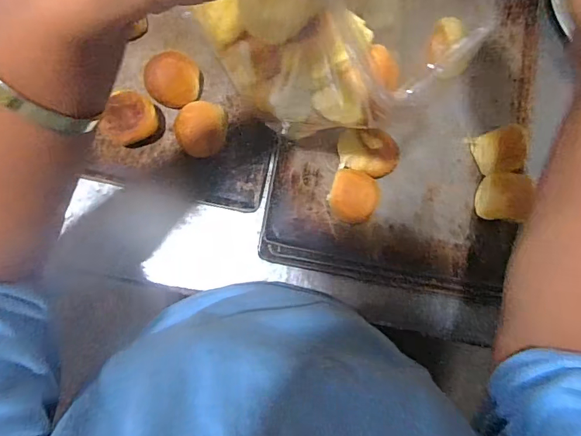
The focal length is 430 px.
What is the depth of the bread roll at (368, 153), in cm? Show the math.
Edge pixels: (337, 153), (399, 153)
Physical span ≈ 7.4 cm
Span in pixels = 399 - 337 = 62 px
Depth = focal length * physical span / span in pixels = 430 * 7.4 / 62 = 51.3 cm
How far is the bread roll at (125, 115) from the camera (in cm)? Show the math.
Edge pixels: (100, 122), (158, 122)
Physical span ≈ 6.6 cm
Span in pixels = 158 - 100 = 58 px
Depth = focal length * physical span / span in pixels = 430 * 6.6 / 58 = 48.9 cm
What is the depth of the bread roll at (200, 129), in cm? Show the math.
Edge pixels: (200, 100), (200, 158)
Physical span ≈ 6.7 cm
Span in pixels = 158 - 100 = 58 px
Depth = focal length * physical span / span in pixels = 430 * 6.7 / 58 = 49.7 cm
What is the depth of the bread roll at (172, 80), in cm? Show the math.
Edge pixels: (172, 50), (172, 109)
Physical span ≈ 6.8 cm
Span in pixels = 109 - 50 = 59 px
Depth = focal length * physical span / span in pixels = 430 * 6.8 / 59 = 49.6 cm
